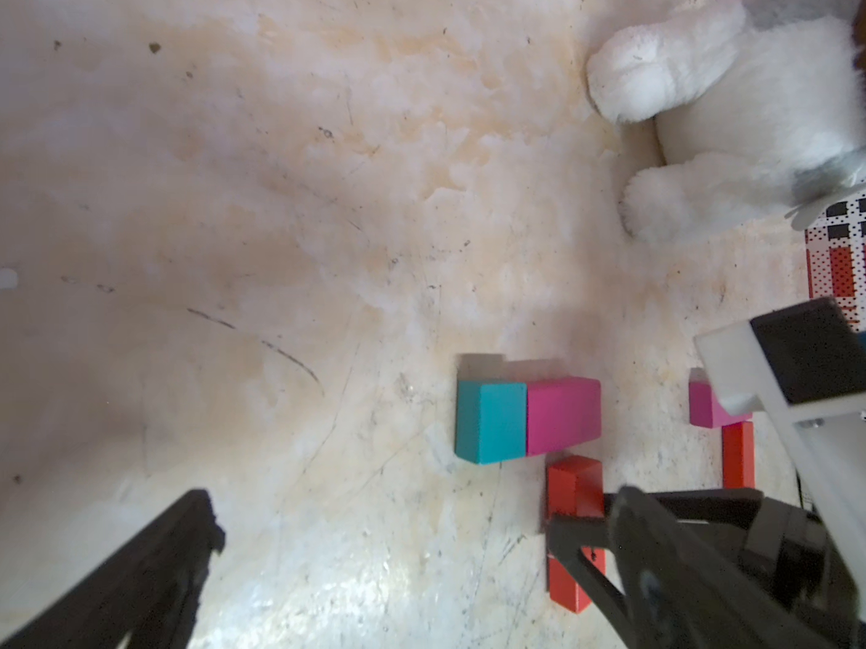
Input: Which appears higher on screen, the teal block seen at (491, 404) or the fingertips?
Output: the teal block seen at (491, 404)
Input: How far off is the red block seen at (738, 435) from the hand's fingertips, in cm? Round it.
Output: 37
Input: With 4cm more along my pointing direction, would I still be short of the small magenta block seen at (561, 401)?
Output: yes
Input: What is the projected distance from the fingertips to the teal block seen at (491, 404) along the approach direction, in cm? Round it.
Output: 7
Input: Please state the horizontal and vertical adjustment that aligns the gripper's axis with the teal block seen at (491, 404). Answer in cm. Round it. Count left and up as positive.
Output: [-3, -3]
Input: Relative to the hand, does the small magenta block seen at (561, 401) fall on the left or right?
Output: right
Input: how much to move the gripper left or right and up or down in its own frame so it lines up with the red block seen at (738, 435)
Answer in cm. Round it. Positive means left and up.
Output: [-27, -17]
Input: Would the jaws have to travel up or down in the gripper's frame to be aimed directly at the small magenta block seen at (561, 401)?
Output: down
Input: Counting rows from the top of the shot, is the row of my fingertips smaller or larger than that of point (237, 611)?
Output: smaller
